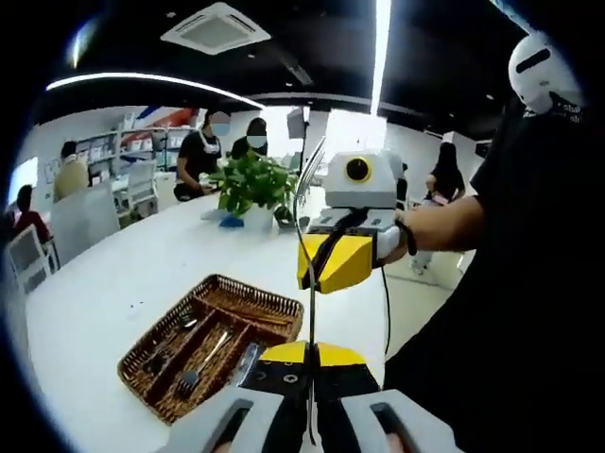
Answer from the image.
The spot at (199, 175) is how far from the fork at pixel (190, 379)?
I get 1390 mm.
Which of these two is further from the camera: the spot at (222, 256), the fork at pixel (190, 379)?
The spot at (222, 256) is farther.
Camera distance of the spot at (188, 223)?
Close to 802 mm.
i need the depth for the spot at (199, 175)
About 1230 mm.
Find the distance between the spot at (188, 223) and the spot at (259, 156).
roughly 454 mm
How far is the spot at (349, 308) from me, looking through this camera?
The depth is 490 mm.
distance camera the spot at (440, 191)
It's about 1665 mm away.
